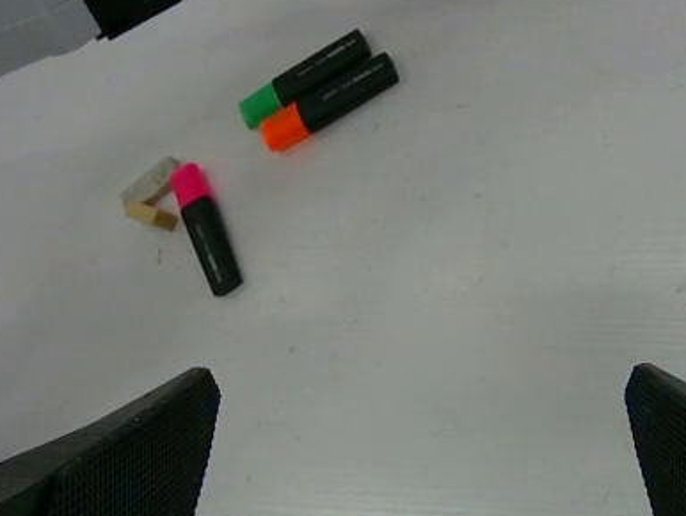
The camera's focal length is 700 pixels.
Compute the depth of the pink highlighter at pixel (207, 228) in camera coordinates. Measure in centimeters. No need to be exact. 52 centimeters
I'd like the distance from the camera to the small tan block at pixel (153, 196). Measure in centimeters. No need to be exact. 56 centimeters
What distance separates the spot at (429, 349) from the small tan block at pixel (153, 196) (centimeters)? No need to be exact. 26 centimeters
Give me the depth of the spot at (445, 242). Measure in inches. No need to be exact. 17 inches
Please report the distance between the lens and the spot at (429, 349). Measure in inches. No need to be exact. 17 inches
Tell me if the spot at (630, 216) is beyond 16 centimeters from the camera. yes
